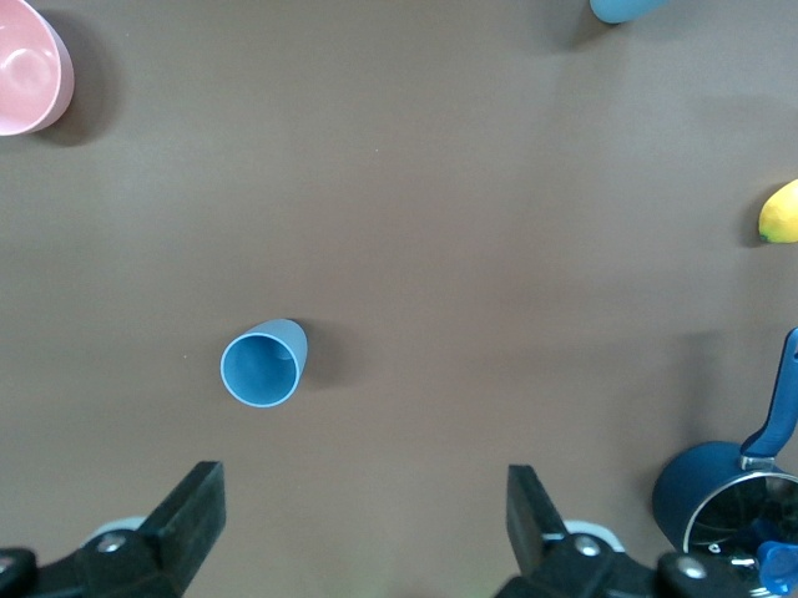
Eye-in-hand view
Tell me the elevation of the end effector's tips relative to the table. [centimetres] ~40.6 cm
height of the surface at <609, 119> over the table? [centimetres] ~0.0 cm
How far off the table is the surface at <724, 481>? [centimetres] ~7.7 cm
